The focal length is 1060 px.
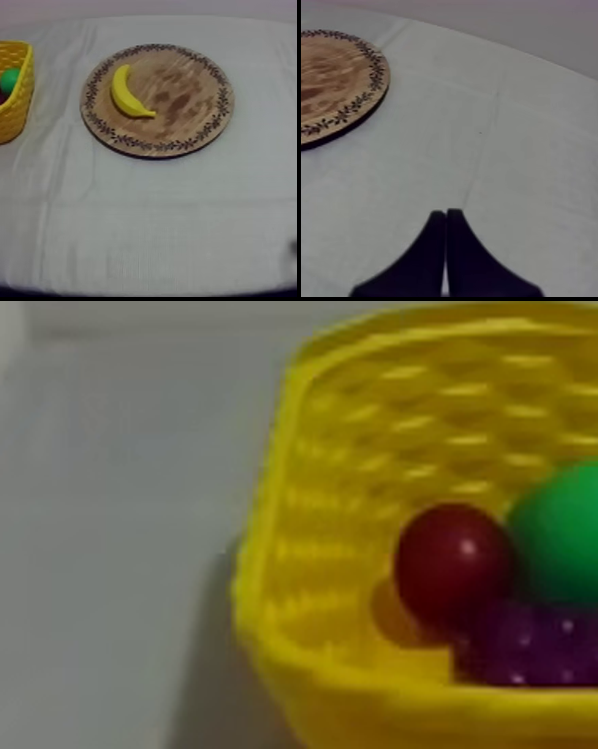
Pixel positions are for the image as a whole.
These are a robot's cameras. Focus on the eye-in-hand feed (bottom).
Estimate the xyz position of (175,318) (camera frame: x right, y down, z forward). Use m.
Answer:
(-0.090, -0.148, 0.745)

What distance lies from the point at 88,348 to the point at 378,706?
54.4 cm

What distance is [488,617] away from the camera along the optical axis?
37.7cm

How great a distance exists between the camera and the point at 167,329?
0.744 metres

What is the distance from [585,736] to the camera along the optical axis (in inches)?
9.41

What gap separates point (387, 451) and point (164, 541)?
0.134 m

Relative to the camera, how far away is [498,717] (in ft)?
0.789

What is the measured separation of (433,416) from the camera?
0.449 meters

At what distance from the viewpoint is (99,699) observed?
17.00 inches

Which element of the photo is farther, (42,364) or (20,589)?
(42,364)

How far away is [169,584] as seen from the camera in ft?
1.607

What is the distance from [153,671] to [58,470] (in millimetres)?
201

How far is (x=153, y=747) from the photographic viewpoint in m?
0.403

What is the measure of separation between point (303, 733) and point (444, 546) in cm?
13.9

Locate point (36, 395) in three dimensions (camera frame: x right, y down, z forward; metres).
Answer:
(-0.177, -0.087, 0.691)

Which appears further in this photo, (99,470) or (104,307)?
(104,307)

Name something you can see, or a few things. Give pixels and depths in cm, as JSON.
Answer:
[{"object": "small red fruit", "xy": [455, 557], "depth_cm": 40.4}]

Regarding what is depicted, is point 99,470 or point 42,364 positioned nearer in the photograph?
point 99,470
